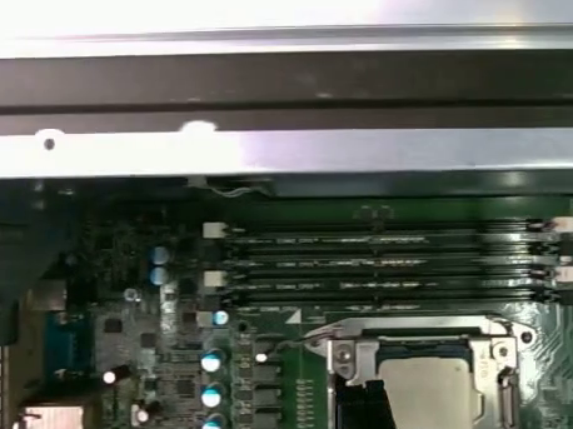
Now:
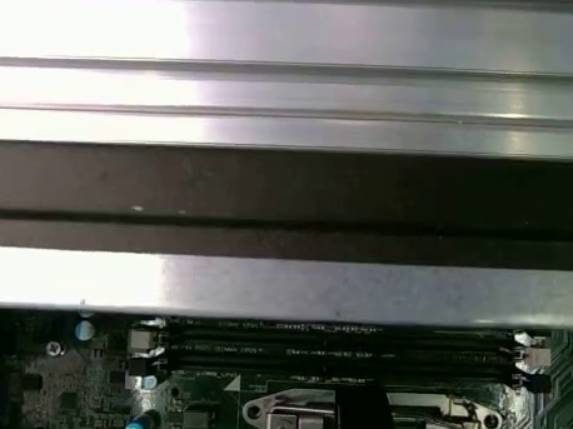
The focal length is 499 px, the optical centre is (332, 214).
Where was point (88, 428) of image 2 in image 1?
[166, 363]
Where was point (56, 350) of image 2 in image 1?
[133, 296]
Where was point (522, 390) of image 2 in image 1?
[553, 306]
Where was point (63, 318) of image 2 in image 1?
[137, 268]
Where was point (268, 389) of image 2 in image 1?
[326, 320]
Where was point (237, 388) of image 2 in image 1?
[298, 320]
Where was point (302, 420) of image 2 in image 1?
[359, 344]
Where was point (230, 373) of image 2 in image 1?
[291, 307]
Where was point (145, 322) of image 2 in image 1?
[215, 263]
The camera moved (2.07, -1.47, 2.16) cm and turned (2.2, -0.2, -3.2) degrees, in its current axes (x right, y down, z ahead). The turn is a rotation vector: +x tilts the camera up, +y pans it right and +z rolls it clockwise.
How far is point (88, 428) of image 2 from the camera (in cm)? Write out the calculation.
Same point in image 1: (166, 363)
Lens distortion: small
Corrected for the turn = (166, 363) rotated by (-2.2, 0.2, 3.2) degrees = (157, 374)
Disparity in x = 157 - 88 = 69 px
Pixels from centre = 157 - 332 = -175 px
Depth = (focal length * move right - pixels from centre * move ahead) / disparity = (499 * 2.07 - (-175) * 2.16) / 69 = (1032.93 - (-378)) / 69 = 1410.93 / 69 = 20.4 cm
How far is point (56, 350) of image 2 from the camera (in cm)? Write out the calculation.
Same point in image 1: (133, 296)
Lens distortion: small
Corrected for the turn = (133, 296) rotated by (-2.2, 0.2, 3.2) degrees = (129, 304)
Disparity in x = 129 - 56 = 73 px
Pixels from centre = 129 - 332 = -203 px
Depth = (focal length * move right - pixels from centre * move ahead) / disparity = (499 * 2.07 - (-203) * 2.16) / 73 = (1032.93 - (-438.48)) / 73 = 1471.41 / 73 = 20.2 cm
